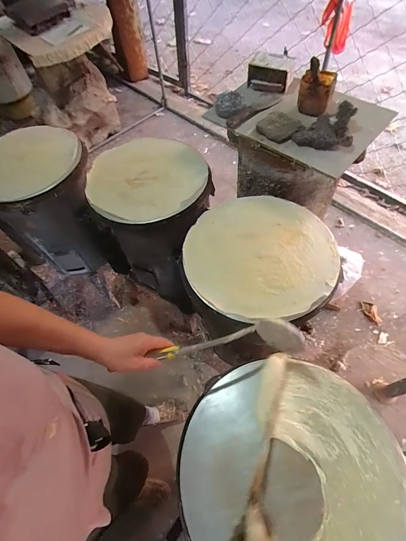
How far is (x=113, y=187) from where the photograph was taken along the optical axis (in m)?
0.98

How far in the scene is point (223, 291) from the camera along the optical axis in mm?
728

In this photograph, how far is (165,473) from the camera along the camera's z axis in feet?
4.13

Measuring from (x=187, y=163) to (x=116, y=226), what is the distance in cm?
32.1

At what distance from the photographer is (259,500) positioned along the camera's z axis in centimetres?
47.7

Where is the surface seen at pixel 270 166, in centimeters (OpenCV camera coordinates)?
(20.9, -32.0, 91.8)

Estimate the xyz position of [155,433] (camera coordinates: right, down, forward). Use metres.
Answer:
(-0.204, 0.708, 1.296)

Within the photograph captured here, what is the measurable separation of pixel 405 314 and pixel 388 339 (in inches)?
7.31

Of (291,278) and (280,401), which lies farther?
(291,278)

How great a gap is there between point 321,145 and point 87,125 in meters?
2.34

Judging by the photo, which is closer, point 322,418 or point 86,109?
point 322,418

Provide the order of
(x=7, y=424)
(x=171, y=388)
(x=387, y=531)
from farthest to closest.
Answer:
(x=171, y=388) > (x=387, y=531) > (x=7, y=424)

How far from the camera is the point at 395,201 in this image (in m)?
2.00

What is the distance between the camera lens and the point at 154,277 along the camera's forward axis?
1.19 meters

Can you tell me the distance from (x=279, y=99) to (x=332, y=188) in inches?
13.57

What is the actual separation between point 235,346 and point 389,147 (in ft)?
7.05

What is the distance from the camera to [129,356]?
49.0cm

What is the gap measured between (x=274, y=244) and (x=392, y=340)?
104.2 centimetres

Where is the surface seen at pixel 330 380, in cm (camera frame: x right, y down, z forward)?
(25.6, 22.0, 59.9)

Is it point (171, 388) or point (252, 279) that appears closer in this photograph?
point (252, 279)

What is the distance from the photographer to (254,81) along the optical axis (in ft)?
3.27

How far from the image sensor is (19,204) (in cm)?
101.6

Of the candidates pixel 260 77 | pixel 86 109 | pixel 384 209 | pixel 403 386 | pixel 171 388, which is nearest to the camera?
pixel 260 77
